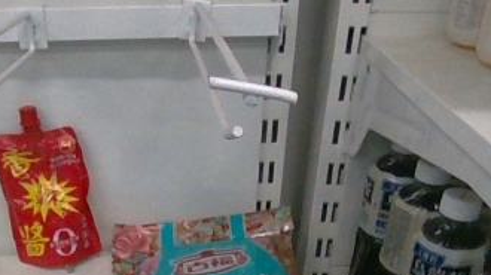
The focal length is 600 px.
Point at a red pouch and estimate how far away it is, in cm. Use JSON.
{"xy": [37, 164], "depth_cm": 63.0}
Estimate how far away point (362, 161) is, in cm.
65.7
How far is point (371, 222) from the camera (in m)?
0.639
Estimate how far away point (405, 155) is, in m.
0.612
